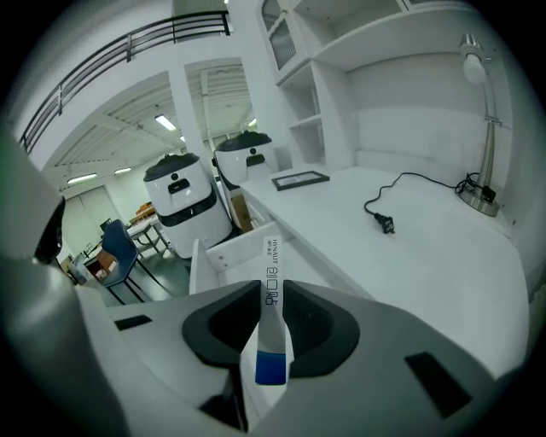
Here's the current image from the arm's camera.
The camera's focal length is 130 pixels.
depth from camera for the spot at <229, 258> 13.5 in
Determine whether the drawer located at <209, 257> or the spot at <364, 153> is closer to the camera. the drawer located at <209, 257>
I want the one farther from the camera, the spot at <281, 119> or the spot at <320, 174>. the spot at <281, 119>
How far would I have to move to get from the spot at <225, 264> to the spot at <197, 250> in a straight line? 3.9 in
